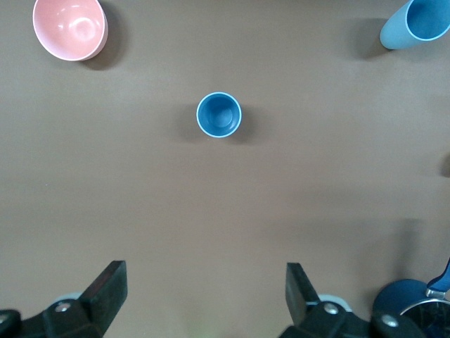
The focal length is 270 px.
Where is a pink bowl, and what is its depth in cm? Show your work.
Pixel: (71, 29)
Edge pixels: (34, 30), (107, 30)
Span in the image = 107 - 34 = 73 px
Real span ≈ 13.7 cm
Depth = focal length * real span / span in the image = 270 * 13.7 / 73 = 50.7 cm
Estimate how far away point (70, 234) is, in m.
0.640
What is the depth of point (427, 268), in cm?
63.2
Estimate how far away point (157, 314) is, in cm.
67.4
